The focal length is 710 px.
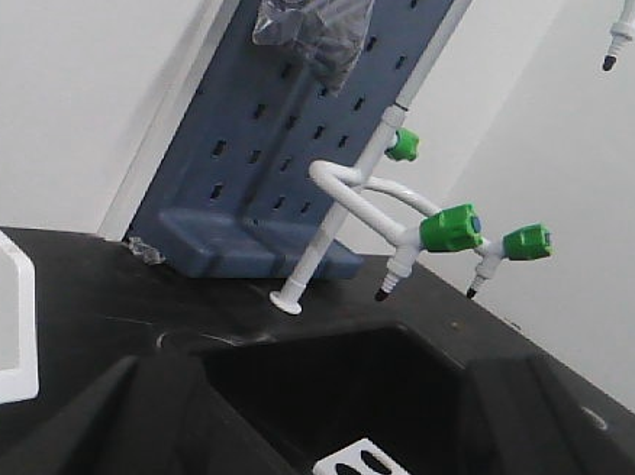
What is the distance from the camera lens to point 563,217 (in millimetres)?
1383

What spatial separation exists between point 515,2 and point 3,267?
3.591 feet

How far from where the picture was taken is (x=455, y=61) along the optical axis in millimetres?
1219

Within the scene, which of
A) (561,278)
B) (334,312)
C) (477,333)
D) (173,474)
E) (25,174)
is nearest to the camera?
(173,474)

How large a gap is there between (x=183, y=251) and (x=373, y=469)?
404 millimetres

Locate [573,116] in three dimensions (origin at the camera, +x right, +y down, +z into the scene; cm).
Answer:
(49.9, -23.6, 137.7)

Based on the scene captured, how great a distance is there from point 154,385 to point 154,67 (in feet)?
2.214

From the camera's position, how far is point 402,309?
113.9 cm

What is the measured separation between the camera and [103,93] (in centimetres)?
70.6

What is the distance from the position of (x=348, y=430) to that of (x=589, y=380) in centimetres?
54.2

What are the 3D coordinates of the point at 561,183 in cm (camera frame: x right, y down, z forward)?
(47.9, -10.6, 138.6)

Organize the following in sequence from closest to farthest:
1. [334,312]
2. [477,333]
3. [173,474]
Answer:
[173,474], [334,312], [477,333]

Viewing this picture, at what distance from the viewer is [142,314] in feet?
2.249

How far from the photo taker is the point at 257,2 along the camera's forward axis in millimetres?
740

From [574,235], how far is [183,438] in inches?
54.11

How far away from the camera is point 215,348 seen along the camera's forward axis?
70.2cm

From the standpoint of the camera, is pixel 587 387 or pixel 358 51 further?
pixel 587 387

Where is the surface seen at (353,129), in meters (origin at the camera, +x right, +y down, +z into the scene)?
(0.051, -0.156, 1.026)

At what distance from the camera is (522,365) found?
114 mm

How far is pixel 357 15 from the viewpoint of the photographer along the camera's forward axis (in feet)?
2.584

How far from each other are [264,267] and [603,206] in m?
0.772

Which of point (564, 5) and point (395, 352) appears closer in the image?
point (395, 352)

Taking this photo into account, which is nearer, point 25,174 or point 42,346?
point 42,346
